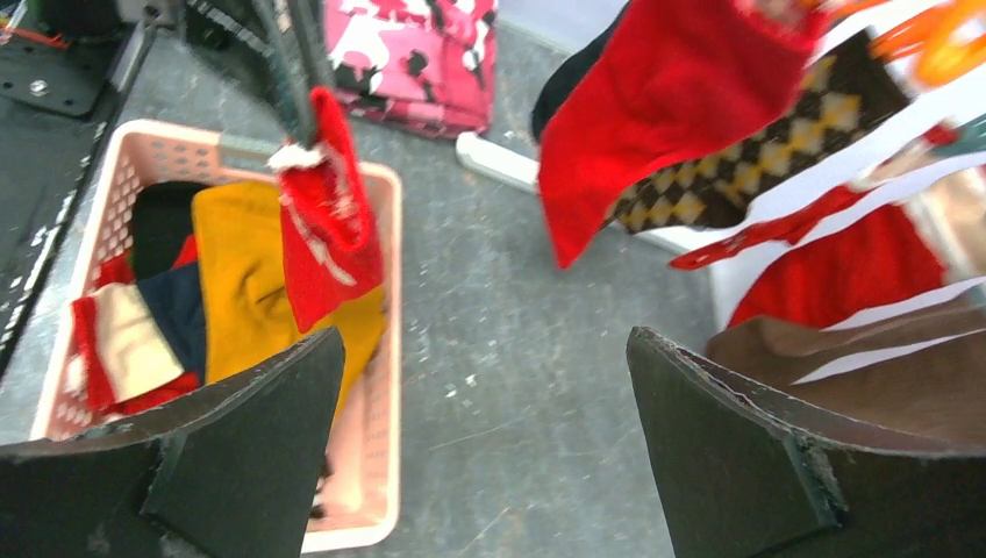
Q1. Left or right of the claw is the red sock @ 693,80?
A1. right

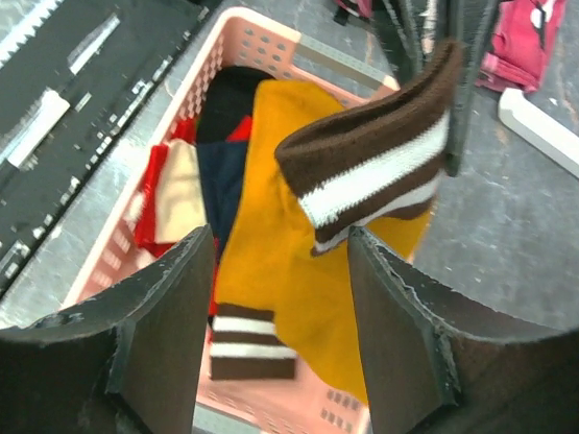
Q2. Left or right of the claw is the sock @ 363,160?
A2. right

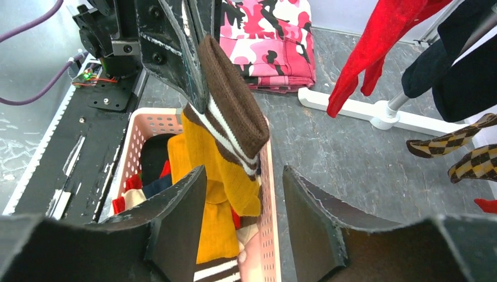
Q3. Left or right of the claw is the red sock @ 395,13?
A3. right

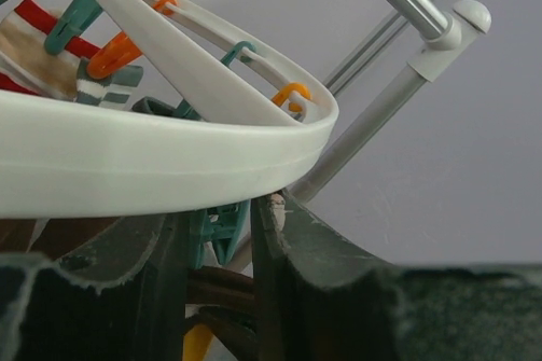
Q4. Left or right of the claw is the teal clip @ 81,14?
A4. left

